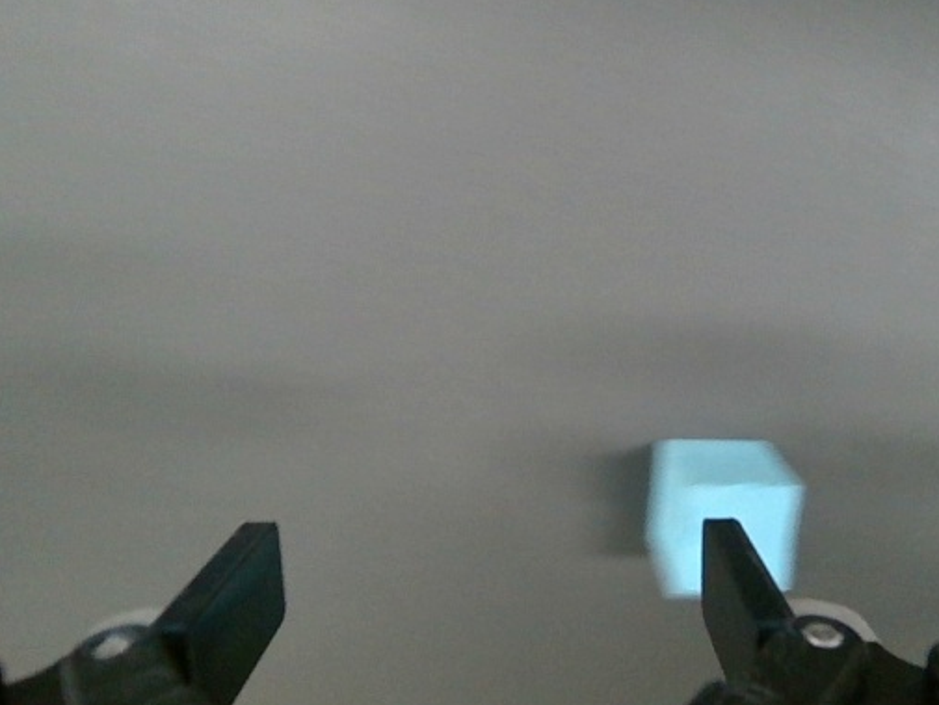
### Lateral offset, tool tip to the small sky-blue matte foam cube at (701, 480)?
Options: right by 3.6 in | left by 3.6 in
right by 3.6 in

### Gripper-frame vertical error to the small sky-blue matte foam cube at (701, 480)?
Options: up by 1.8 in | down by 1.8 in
down by 1.8 in

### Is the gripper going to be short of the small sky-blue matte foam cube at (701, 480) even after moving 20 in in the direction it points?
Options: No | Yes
No

